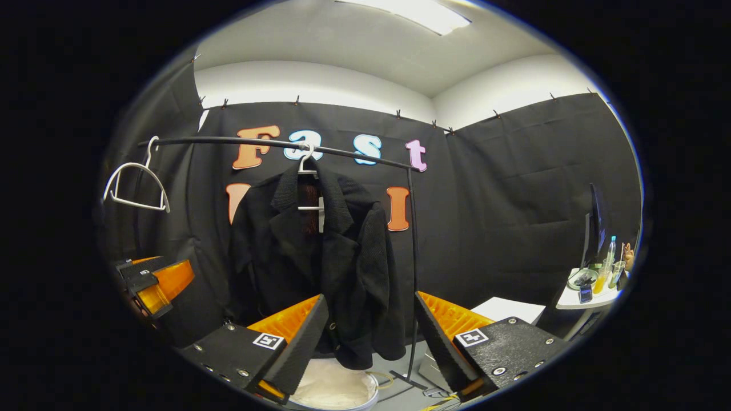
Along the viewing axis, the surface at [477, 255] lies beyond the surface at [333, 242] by 872 mm.
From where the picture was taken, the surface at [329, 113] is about 1145 mm away.
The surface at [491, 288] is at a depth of 1097 mm.
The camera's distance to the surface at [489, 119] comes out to 1188 mm.
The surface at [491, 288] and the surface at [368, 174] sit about 1423 mm from each other.
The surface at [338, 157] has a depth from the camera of 1140 mm.
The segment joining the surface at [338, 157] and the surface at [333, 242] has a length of 884 mm.
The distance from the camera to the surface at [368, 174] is 1206 mm.
